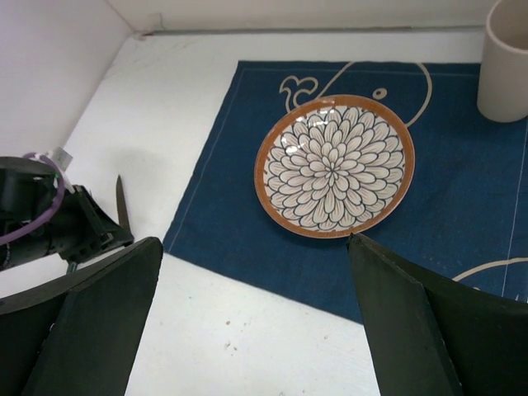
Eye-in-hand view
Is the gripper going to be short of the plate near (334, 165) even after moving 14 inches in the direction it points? No.
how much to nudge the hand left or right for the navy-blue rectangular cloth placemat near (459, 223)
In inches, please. 8.9 inches to the right.
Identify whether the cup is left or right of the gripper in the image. Right.
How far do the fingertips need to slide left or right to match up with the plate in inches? 4.0 inches to the right.
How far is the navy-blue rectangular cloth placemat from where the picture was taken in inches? 14.5 inches.
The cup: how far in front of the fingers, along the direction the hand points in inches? 8.9 inches.
